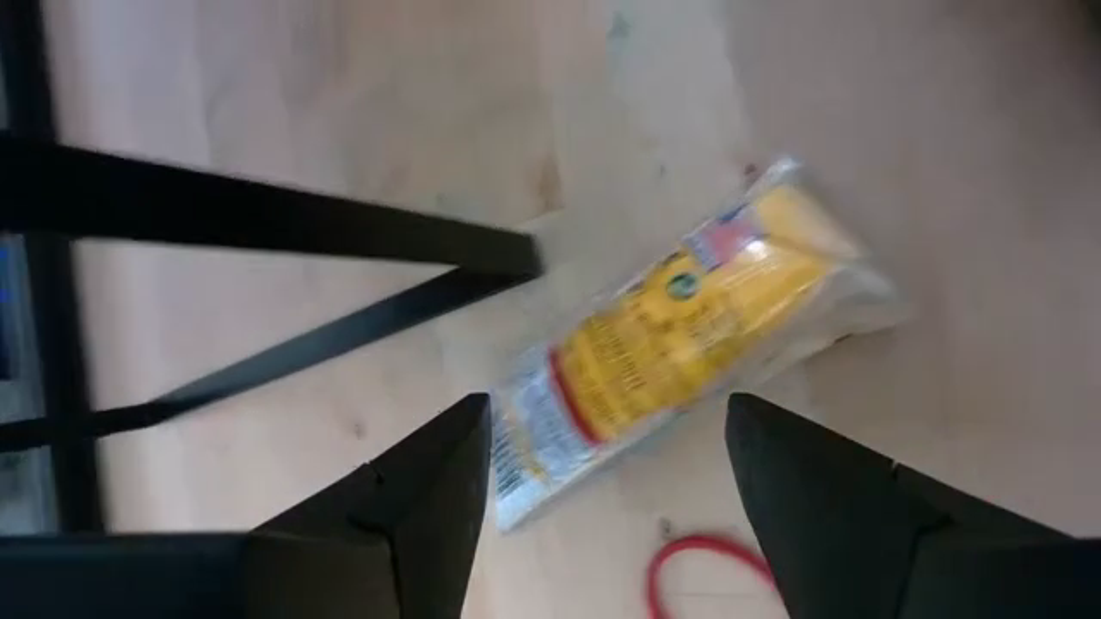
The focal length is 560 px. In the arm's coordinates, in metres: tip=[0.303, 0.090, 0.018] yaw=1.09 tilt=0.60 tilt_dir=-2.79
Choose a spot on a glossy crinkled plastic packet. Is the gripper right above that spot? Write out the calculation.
Glossy crinkled plastic packet: pixel (688, 336)
Spot straight below the gripper: (614, 409)
Offset right in the image ≈ 0.016 m
Offset up in the image ≈ 0.015 m
Image right, in the arm's axes = (cos(yaw), sin(yaw)) = (cos(1.09), sin(1.09)) = (0.462, 0.887)
Image up, in the arm's axes = (-sin(yaw), cos(yaw)) = (-0.887, 0.462)
Move = offset right × image right + offset up × image up = 0.016 × (0.462, 0.887) + 0.015 × (-0.887, 0.462) = (-0.006, 0.021) m
Target = tip + move = (0.303, 0.090) + (-0.006, 0.021) = (0.297, 0.111) m
Length of the move = √((-0.006)² + 0.021²) = 0.022 m
Lined up (within 0.02 m)? 0.022 ≥ 0.02, so no
